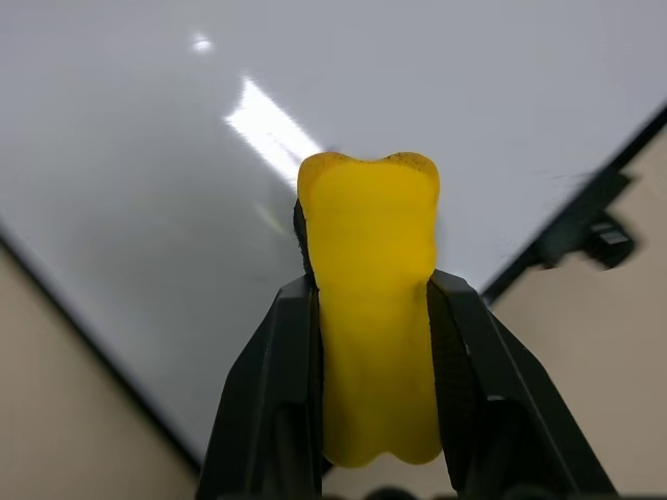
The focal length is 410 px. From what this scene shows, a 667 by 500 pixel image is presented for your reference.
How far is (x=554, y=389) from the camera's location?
65 millimetres

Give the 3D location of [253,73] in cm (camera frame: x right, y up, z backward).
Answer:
(-2.1, 4.9, -11.3)

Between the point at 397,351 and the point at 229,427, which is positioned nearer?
the point at 229,427

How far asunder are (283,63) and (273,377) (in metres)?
0.09

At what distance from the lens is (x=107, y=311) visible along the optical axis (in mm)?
101

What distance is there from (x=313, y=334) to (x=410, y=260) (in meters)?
0.03

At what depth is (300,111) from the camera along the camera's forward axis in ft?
0.38

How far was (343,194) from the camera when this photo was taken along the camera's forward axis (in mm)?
91

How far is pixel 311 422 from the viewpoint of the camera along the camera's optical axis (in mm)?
64

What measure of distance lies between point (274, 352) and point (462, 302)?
1.43 inches

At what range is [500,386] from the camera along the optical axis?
63 millimetres

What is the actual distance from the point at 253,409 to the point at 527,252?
0.286ft

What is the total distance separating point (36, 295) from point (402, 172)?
9.4 centimetres

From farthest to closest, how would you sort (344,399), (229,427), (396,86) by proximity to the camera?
(396,86)
(344,399)
(229,427)

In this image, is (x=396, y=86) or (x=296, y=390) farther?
(x=396, y=86)

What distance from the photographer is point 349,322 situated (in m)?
0.09

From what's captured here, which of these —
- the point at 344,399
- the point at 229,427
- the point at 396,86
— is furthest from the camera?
the point at 396,86

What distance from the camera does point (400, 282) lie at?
8.9 centimetres

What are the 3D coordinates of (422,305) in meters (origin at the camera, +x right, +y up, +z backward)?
(0.020, -0.012, -0.089)

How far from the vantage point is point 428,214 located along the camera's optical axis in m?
0.10

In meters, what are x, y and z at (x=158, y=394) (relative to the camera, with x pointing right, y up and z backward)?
(-0.040, -0.034, -0.097)

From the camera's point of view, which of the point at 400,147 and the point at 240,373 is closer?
the point at 240,373
